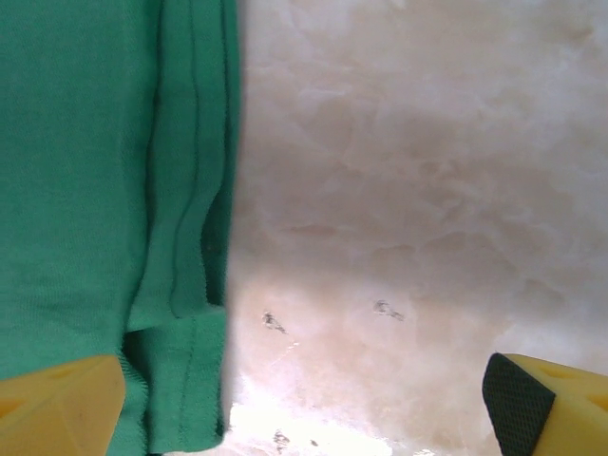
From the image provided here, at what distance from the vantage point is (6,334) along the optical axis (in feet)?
0.580

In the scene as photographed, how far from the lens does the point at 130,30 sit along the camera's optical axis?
17.5 cm

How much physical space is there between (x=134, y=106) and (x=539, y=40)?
19.0cm

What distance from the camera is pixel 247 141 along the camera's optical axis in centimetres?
17.9

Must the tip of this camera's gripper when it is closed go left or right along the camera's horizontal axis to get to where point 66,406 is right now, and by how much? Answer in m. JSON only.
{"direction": "left", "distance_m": 0.048}

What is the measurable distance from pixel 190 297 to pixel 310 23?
0.464 ft

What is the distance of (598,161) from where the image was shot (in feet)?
0.548

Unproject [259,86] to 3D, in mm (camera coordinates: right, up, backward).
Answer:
(-21, 70, -179)

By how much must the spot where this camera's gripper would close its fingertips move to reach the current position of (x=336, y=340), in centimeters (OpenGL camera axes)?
(1.4, -1.5, -8.0)

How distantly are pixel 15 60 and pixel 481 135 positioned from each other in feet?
0.741

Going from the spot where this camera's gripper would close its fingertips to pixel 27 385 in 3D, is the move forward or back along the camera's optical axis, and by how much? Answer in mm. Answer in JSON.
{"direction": "back", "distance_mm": 19}

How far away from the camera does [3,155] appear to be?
179mm

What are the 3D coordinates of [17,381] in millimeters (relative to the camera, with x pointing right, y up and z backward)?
(-59, -31, -76)

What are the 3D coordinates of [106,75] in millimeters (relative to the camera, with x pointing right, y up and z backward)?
(-94, 75, -176)

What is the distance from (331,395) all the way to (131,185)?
135 mm

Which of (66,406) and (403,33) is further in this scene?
(403,33)

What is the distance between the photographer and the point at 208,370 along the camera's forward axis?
0.167 metres

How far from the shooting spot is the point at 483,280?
169 millimetres

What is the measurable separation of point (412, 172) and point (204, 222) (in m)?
0.099

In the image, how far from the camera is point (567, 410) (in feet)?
0.217

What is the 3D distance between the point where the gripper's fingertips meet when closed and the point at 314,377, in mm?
86

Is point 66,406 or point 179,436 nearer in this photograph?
point 66,406

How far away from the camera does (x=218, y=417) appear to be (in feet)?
0.573

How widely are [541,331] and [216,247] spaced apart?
0.152 metres
